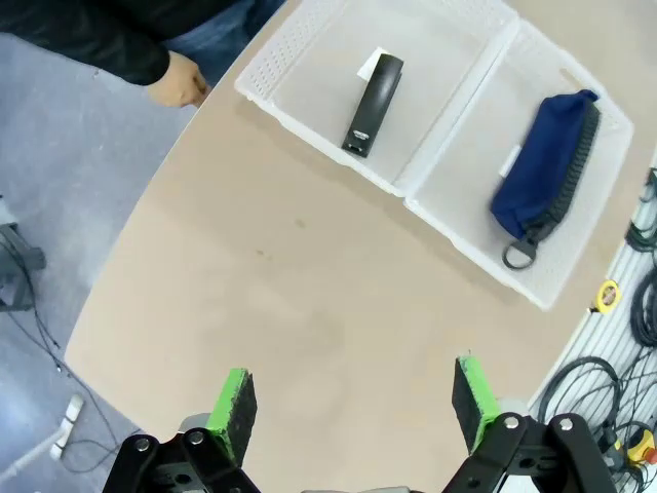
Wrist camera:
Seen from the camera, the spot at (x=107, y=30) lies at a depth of 33.0cm.
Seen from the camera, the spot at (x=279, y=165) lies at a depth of 42.5cm.
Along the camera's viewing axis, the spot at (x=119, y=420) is 135.5cm out.
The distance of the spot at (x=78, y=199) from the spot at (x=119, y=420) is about 97.9cm.
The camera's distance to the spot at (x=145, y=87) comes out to 126.6cm.
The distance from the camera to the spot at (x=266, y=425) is 44.9cm.
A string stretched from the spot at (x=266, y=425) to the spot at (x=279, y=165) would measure 32.9cm.
